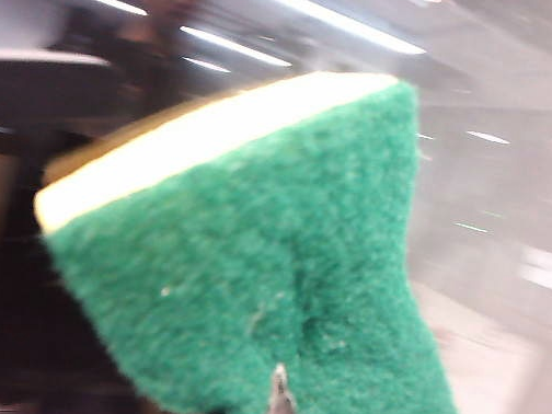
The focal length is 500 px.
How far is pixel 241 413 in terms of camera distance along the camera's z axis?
0.304ft

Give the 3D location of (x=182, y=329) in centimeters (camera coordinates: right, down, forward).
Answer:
(-1.7, 2.3, 9.4)

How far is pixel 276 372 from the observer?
0.10 meters

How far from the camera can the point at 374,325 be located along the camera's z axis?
0.355 ft

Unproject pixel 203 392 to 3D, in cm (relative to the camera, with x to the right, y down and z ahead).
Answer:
(-1.3, 3.4, 9.5)

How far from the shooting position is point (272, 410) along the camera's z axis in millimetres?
85

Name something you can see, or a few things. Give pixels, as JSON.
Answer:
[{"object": "sponge", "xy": [269, 280]}]

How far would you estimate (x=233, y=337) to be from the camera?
97 mm

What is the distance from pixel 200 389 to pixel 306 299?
0.03 meters

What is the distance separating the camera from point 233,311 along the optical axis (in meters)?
0.10

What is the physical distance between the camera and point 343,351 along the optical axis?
0.11 meters

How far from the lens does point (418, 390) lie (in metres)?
0.11

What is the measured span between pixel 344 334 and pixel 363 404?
1.6 centimetres
